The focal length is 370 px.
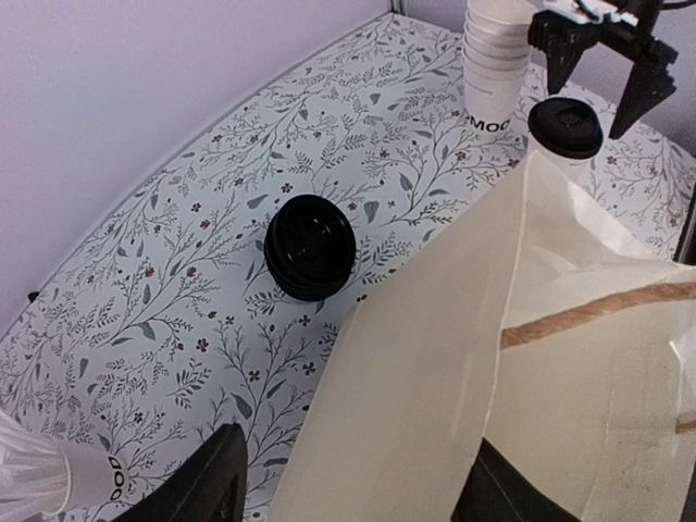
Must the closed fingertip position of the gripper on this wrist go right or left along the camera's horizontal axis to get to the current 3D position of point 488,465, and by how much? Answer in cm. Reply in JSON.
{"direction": "right", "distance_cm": 3.1}

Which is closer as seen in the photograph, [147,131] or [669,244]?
[669,244]

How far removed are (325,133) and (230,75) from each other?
0.763ft

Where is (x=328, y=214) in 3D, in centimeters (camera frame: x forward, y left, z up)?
(37.1, 1.6, 4.1)

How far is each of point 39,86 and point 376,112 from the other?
51.5 centimetres

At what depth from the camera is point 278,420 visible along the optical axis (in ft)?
1.165

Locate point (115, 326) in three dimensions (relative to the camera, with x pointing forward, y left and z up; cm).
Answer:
(44.2, 31.8, -9.8)

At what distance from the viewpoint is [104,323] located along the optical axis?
1.470 ft

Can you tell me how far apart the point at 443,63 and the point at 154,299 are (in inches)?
23.81

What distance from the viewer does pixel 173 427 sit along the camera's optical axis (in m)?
0.365

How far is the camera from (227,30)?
532 millimetres

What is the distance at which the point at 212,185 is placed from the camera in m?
0.531

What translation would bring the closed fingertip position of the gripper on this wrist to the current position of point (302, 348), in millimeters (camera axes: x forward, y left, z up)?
(295, 45, -48)

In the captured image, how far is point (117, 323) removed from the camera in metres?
0.444

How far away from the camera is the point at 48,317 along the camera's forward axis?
0.474 m

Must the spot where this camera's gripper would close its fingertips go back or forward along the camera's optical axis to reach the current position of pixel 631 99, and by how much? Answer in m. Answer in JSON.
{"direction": "forward", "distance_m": 0.122}

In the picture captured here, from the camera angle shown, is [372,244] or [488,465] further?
[372,244]

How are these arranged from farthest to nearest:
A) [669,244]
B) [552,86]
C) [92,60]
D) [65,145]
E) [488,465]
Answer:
[65,145], [92,60], [669,244], [552,86], [488,465]

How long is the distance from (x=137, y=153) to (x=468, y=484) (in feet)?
2.147

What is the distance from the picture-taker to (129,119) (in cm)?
50.5

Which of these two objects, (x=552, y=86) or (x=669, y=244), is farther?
(x=669, y=244)

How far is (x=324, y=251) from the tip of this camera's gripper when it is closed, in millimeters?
278

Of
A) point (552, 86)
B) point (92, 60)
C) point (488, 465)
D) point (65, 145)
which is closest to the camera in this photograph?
point (488, 465)

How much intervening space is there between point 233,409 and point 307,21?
68.2cm

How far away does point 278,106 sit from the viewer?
1.957 ft

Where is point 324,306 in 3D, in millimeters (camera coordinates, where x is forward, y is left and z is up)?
(408, 22, -56)

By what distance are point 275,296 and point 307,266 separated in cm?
9.6
